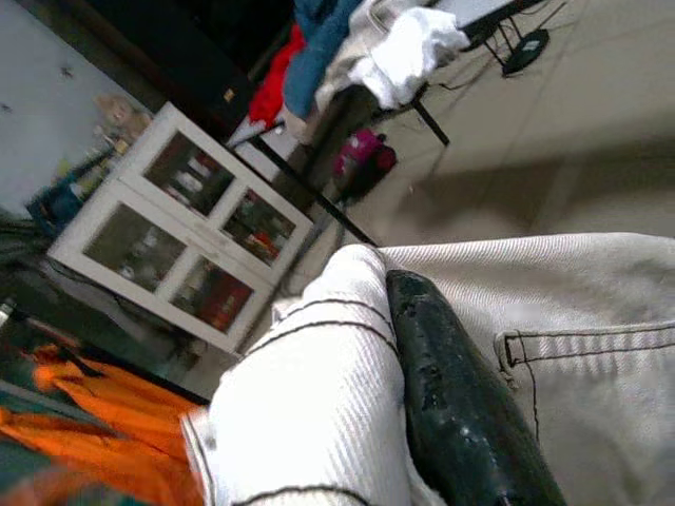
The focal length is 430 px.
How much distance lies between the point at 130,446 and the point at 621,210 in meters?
1.136

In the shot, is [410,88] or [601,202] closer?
[410,88]

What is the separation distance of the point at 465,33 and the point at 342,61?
25.0cm

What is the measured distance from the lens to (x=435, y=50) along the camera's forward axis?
0.589 meters

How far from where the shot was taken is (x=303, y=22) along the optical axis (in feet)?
2.899

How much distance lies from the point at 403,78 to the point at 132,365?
850 mm

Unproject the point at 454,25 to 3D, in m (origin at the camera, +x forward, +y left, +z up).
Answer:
(0.571, -0.157, 0.298)

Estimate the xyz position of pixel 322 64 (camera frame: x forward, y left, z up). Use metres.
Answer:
(0.799, 0.028, 0.343)

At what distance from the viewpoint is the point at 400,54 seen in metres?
0.617

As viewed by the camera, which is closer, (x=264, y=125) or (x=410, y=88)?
(x=410, y=88)

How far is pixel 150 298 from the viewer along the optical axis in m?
1.562

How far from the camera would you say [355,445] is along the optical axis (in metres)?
0.089

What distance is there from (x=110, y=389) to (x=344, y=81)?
0.776 meters

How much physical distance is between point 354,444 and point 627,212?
1070mm

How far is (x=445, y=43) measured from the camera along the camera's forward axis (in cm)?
58.1

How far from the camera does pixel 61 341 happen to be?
3.009 feet

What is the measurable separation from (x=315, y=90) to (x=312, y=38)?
0.347 ft

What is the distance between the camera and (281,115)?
940 millimetres

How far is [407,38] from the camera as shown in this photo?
2.014 feet

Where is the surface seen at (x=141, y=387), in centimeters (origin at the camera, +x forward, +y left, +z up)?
(95.7, 44.0, -31.6)
